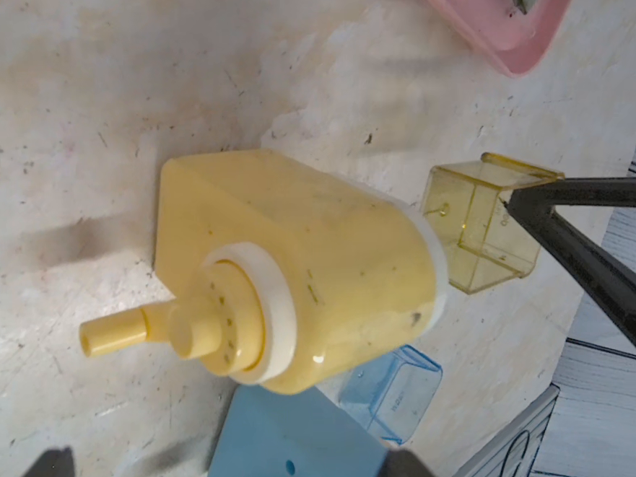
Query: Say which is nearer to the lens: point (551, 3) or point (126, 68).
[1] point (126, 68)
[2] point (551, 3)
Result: 1
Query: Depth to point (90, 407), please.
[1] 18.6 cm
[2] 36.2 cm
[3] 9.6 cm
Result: 1
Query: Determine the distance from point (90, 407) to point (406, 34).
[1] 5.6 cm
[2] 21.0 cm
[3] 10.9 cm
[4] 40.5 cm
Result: 2
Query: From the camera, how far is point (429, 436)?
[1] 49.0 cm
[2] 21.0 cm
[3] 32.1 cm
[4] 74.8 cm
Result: 1
